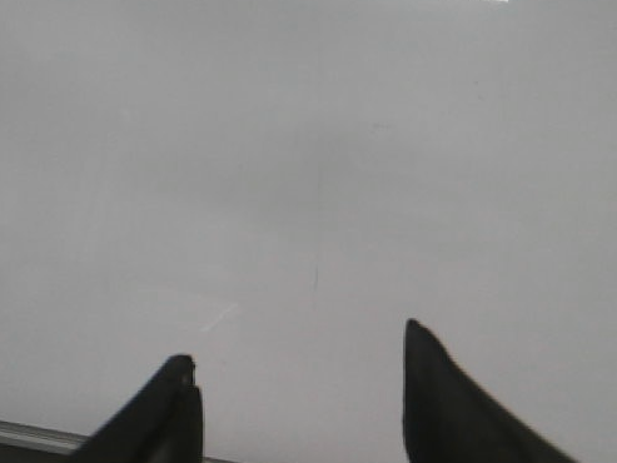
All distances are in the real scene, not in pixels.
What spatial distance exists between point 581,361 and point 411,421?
1.006 feet

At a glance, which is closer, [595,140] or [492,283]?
[595,140]

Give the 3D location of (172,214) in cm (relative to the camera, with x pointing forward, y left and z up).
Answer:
(35.8, 8.0, 1.0)

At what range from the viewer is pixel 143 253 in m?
0.369

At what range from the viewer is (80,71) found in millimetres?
332

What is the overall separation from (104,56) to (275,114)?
0.096 meters

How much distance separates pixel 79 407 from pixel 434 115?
0.298 metres

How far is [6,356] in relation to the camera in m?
0.403

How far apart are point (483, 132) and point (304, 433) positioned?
0.736ft

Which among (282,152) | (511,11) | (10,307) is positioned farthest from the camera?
(10,307)

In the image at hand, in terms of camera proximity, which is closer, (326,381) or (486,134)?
(486,134)

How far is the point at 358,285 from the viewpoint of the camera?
1.204 feet

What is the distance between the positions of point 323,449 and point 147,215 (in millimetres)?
195

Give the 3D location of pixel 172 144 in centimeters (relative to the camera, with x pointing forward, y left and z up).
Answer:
(34.3, 7.6, 4.9)

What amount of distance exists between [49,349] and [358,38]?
0.274 m

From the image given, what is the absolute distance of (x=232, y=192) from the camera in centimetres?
35.0

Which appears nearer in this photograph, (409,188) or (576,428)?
(409,188)

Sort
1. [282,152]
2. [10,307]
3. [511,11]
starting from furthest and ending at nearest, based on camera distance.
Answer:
[10,307] > [282,152] > [511,11]

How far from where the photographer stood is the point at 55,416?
0.419m

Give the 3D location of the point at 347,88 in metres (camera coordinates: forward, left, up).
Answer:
(0.325, -0.020, 0.076)

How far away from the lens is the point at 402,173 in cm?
34.0

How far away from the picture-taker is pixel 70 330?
0.393 metres

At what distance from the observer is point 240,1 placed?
1.028 ft
